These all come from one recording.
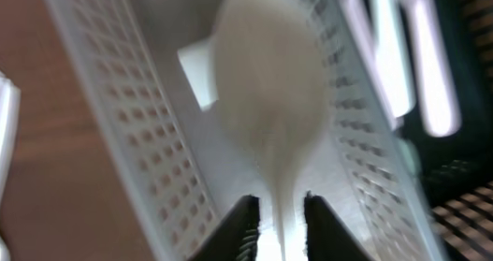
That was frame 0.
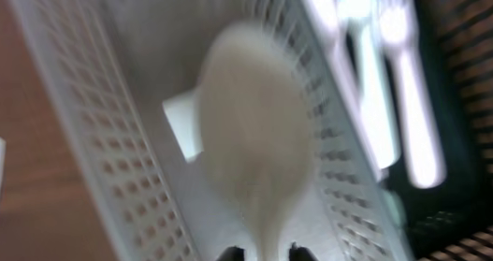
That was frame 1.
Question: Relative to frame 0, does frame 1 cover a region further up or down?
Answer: up

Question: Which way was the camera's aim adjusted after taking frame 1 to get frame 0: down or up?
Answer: down

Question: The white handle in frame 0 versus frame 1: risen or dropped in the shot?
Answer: risen

